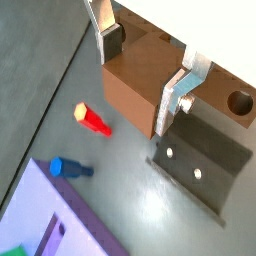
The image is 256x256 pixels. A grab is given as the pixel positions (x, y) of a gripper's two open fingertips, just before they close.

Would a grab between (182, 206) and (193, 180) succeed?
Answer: Yes

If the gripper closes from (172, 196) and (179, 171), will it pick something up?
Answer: Yes

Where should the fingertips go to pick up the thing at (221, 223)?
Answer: [[176, 198], [186, 177]]

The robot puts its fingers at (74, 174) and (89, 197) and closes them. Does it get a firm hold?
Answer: No

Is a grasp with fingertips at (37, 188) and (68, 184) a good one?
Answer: No

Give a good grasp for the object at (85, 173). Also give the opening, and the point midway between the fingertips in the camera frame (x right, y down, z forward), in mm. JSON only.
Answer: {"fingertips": [[66, 186], [71, 150]], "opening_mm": 44, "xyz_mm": [-93, 49, 260]}

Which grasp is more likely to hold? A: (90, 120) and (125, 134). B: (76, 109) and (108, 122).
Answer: B

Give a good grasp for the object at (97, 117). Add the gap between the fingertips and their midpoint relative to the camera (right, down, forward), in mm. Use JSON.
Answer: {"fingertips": [[84, 134], [97, 104]], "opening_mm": 45, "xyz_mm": [-57, -12, 264]}

